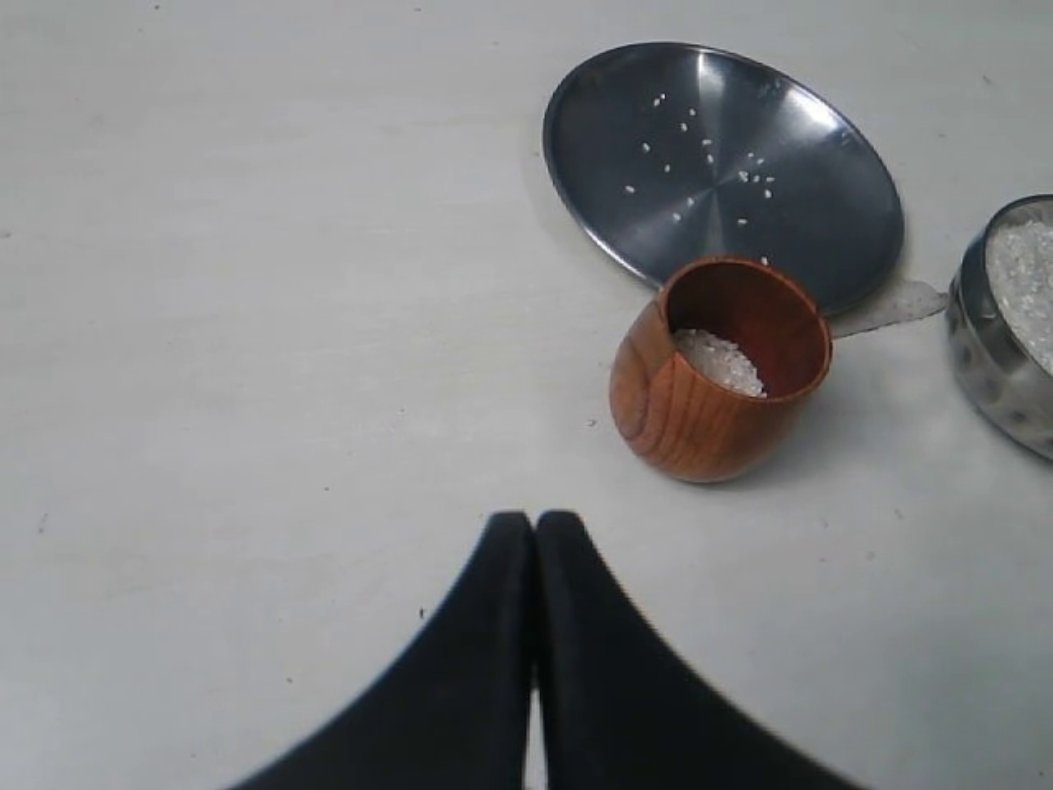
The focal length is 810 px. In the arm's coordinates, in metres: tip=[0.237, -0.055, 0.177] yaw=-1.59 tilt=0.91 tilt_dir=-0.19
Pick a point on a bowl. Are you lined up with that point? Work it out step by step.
Bowl: pixel (700, 432)
Where the gripper would land if lowered straight down: (407, 728)
Error right in the image ≈ 0.095 m
Error up in the image ≈ 0.097 m
Image right, in the arm's axes = (cos(yaw), sin(yaw)) = (cos(-1.59), sin(-1.59)) = (-0.019, -1.000)
Image up, in the arm's axes = (-sin(yaw), cos(yaw)) = (1.000, -0.019)
Move = error right * image right + error up * image up = 0.095 * (-0.019, -1.000) + 0.097 * (1.000, -0.019) = (0.095, -0.097) m
Target = tip + move = (0.237, -0.055) + (0.095, -0.097) = (0.332, -0.152) m
Distance to move = sqrt(0.095^2 + (-0.097)^2) = 0.136 m
Lined up (within 0.02 m)? 0.136 >= 0.02, so no
